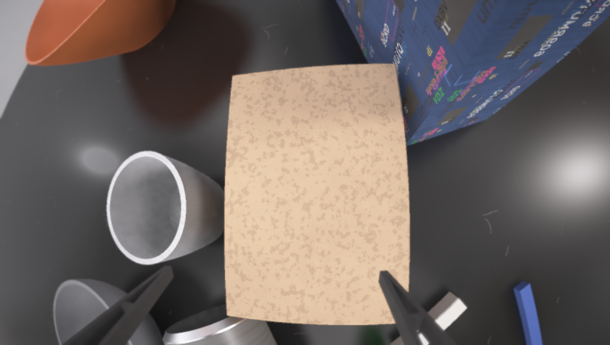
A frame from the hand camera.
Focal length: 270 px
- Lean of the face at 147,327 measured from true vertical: 21 degrees
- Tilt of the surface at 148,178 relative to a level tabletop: 86 degrees
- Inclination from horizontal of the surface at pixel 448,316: 0 degrees
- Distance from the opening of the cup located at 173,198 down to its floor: 58mm
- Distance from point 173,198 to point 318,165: 130mm
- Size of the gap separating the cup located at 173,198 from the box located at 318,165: 21mm
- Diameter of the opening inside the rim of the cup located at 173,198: 57mm
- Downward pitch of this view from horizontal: 77 degrees
